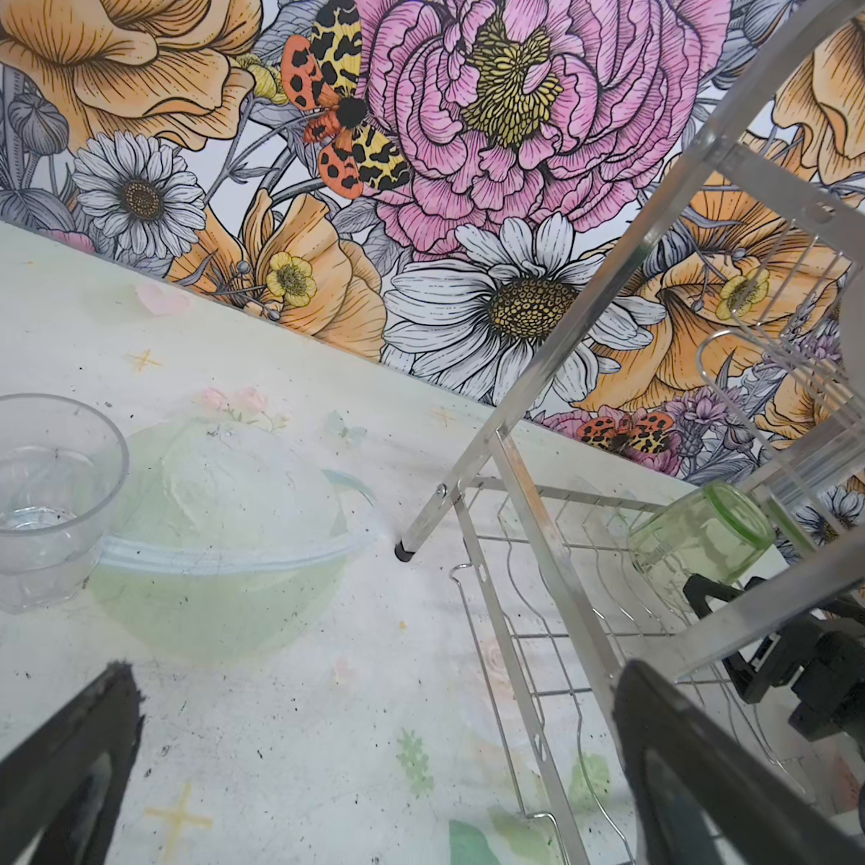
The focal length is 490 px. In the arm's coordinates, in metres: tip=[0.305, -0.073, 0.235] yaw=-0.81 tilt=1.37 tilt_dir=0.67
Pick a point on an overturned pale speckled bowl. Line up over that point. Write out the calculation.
Overturned pale speckled bowl: at (221, 553)
Where the gripper would land: below the picture
Offset right in the picture ≈ -0.020 m
Offset up in the picture ≈ 0.172 m
Picture right, in the arm's axes = (cos(yaw), sin(yaw)) = (cos(-0.81), sin(-0.81)) = (0.689, -0.724)
Picture up, in the arm's axes = (-sin(yaw), cos(yaw)) = (0.724, 0.689)
Move = offset right × picture right + offset up × picture up = -0.020 × (0.689, -0.724) + 0.172 × (0.724, 0.689) = (0.111, 0.133) m
Goal = tip + move = (0.305, -0.073) + (0.111, 0.133) = (0.416, 0.060) m
Length of the move = √(0.111² + 0.133²) = 0.173 m
Lined up to begin with (within 0.02 m)? 0.173 ≥ 0.02, so no
